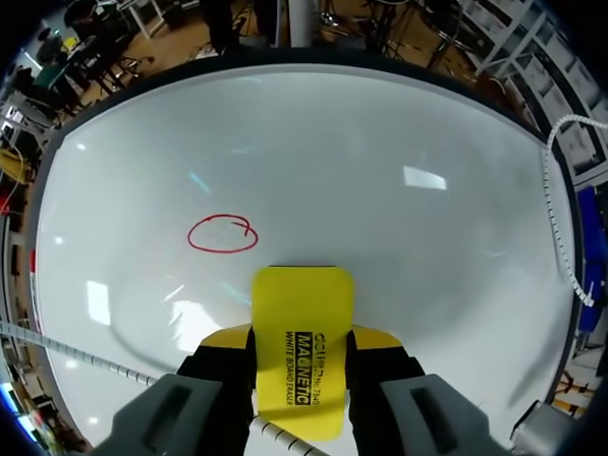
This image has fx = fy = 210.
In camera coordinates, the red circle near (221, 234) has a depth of 129 mm.
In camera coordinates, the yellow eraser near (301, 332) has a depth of 88 mm.
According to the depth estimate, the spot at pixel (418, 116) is 148 mm from the camera.
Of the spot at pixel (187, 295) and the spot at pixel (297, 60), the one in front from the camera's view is the spot at pixel (187, 295).
